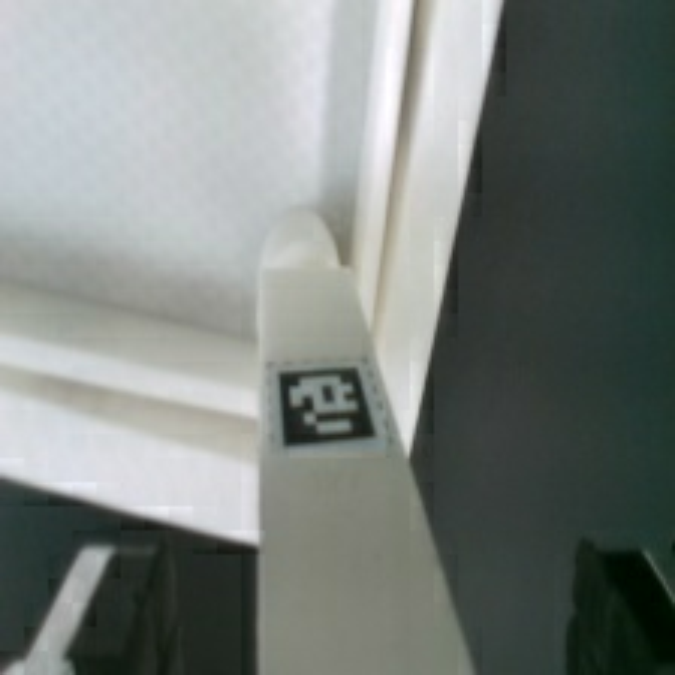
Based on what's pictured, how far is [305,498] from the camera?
3.44 inches

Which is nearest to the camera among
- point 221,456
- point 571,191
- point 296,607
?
point 296,607

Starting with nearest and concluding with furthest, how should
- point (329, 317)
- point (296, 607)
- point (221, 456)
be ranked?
point (296, 607)
point (329, 317)
point (221, 456)

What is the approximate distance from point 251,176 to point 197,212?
0.072ft

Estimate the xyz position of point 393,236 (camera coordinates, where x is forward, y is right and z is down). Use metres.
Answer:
(0.169, 0.018, -0.019)

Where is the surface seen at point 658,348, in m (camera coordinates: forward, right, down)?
(0.228, 0.151, 0.004)

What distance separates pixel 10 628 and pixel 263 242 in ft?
0.503

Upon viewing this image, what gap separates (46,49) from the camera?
166mm

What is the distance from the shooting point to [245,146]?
0.180 metres

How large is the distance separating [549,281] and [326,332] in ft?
0.429

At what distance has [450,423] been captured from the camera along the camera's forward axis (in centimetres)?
22.2

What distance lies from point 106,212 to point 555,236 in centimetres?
18.3

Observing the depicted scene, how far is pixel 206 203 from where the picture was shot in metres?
0.182

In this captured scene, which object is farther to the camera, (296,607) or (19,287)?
(19,287)

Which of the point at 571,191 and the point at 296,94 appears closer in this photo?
the point at 296,94

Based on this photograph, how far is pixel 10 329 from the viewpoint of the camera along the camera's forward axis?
0.163 m

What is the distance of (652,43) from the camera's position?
0.196m

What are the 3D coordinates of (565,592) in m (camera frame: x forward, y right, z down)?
(0.252, 0.117, 0.077)

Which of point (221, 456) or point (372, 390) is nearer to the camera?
point (372, 390)

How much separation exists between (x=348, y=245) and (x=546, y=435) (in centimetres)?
11.4

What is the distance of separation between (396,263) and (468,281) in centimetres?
5.3

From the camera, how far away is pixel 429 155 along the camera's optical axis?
0.531 feet

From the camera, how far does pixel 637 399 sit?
9.14 inches
